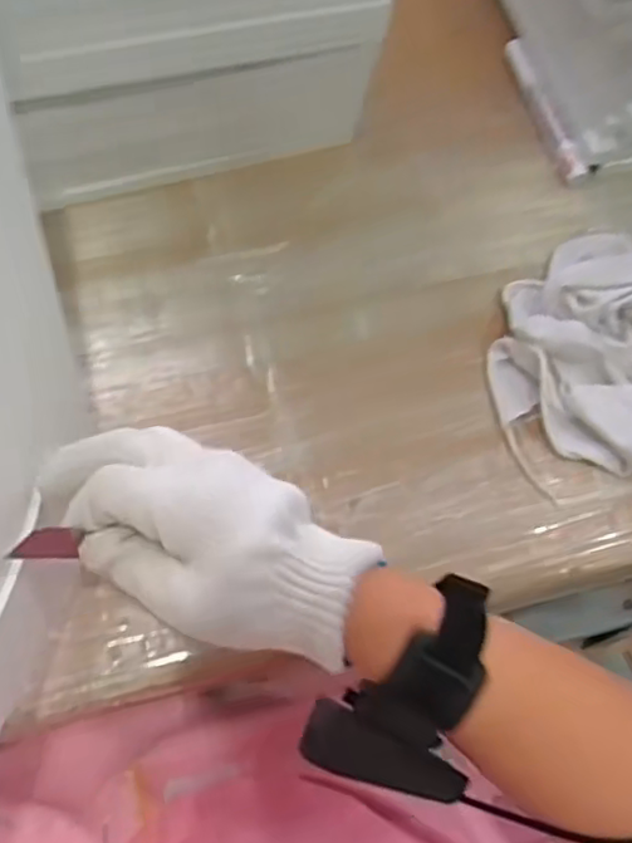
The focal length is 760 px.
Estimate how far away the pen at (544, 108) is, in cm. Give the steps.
Opposite edges: (504, 47), (584, 178)
Real size parallel to the image plane: about 11.6 cm
Size in the image = sqrt((584 - 504)^2 + (178 - 47)^2) = 153 px
Depth = focal length * real size / size in the image = 760 * 11.6 / 153 = 57.6 cm
